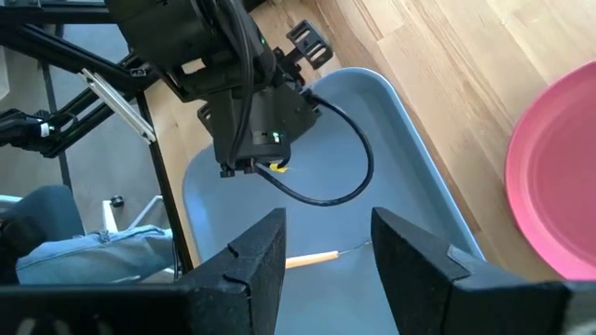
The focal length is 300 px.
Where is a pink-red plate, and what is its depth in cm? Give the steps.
Location: (551, 154)
Endpoints: (550, 87), (550, 264)
Size in pixels = 264 - 87 = 177 px
Actual size ≈ 17.8 cm
Depth = focal length · actual size / size in pixels = 300 · 17.8 / 177 = 30.2 cm
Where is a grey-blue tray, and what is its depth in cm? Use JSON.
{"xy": [333, 301], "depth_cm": 39.4}
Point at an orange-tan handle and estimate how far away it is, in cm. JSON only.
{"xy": [301, 261], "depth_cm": 41.5}
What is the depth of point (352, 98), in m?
0.418
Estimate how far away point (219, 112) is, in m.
0.242
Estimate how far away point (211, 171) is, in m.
0.491
